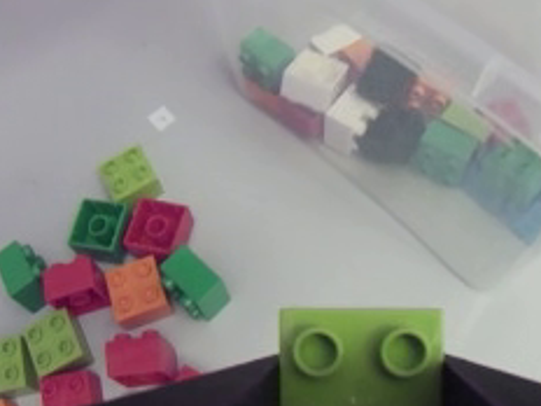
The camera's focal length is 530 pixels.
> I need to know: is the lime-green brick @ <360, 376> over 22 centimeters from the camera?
nope
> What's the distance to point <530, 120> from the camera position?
14.3 centimeters
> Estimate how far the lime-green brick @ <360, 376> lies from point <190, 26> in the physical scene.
38.5 centimeters
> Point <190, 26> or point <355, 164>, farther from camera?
point <190, 26>
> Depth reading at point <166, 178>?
34.7 centimeters
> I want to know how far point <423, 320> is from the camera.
9.2 centimeters
